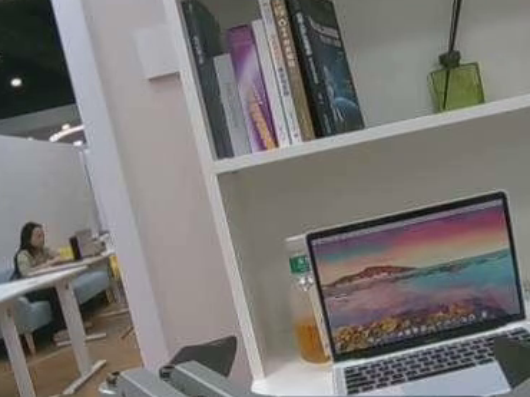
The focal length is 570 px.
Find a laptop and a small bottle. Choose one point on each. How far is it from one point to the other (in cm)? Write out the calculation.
Laptop: pixel (418, 290), depth ≈ 83.2 cm
Small bottle: pixel (301, 275), depth ≈ 89.5 cm
Gap in the image plane ≈ 17.7 cm
Depth gap = 89.5 − 83.2 = 6.3 cm
Straight-line distance = √(gap in the image plane² + depth gap²) = √(17.7² + 6.3²) = 18.8 cm
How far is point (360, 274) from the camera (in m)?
0.823
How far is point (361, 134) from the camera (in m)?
0.841
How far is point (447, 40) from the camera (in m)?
1.086
